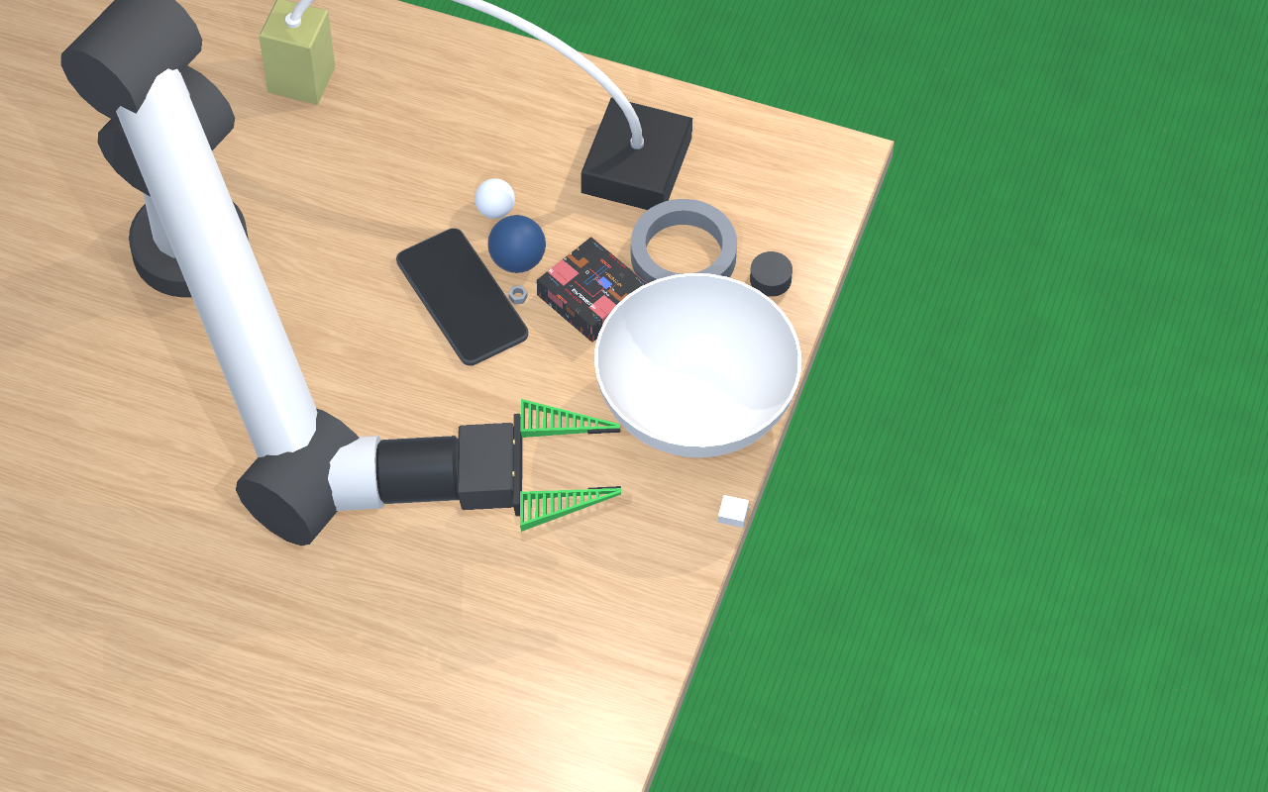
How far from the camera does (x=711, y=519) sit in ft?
9.06

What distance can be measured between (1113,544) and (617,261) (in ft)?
3.75

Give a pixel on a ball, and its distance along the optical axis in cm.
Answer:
(516,244), 286.5 cm

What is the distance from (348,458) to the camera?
2.69m

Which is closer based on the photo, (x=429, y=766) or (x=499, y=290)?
(x=429, y=766)

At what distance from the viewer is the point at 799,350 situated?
9.095 ft

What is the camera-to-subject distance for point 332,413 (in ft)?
9.25

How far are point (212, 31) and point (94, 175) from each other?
0.701 ft

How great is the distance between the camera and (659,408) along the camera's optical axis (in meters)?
2.82

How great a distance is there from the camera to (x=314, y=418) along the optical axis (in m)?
2.70

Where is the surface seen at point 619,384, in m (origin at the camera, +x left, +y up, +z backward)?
(0.014, 0.011, -2.811)

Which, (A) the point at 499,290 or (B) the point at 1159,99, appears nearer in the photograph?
(A) the point at 499,290

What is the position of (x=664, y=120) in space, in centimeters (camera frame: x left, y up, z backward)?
(-3.0, 27.6, -296.4)

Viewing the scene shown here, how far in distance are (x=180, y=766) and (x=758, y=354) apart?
0.67m

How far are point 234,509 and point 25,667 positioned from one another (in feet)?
0.80

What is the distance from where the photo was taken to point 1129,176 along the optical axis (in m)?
4.09

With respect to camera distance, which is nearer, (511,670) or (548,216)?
(511,670)

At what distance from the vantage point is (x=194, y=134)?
8.749ft
